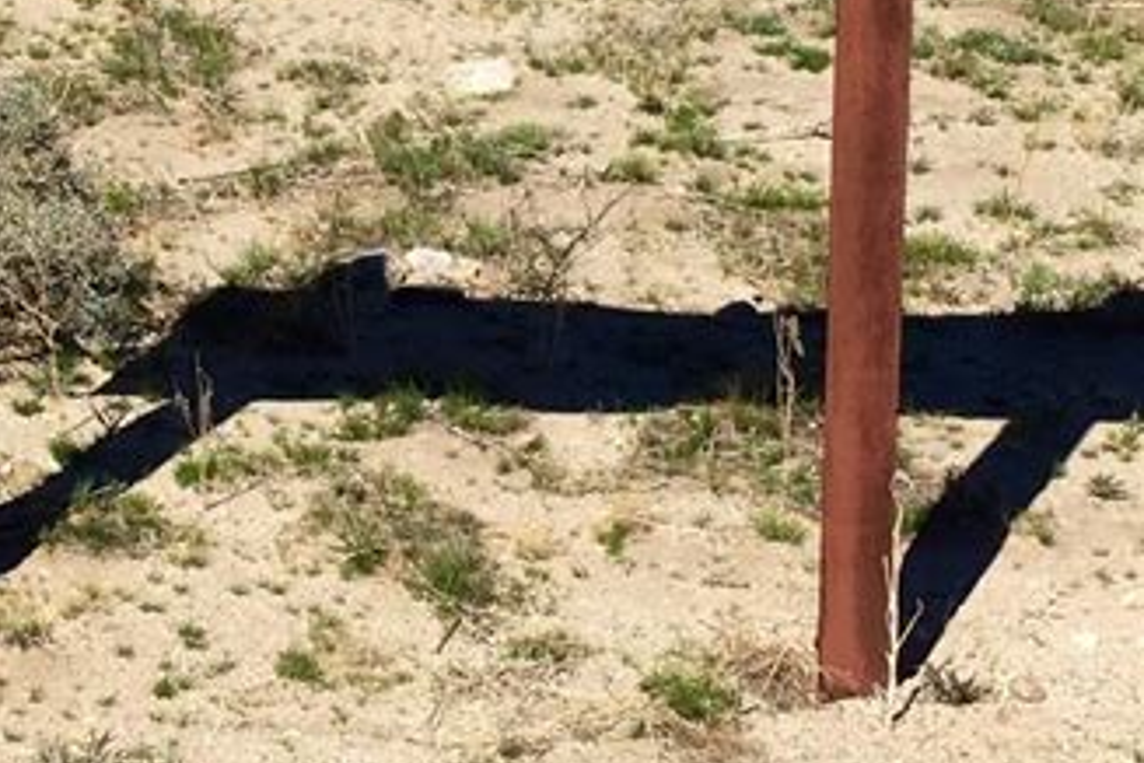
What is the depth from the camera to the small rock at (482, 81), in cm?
1145.3
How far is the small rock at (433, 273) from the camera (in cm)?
972.7
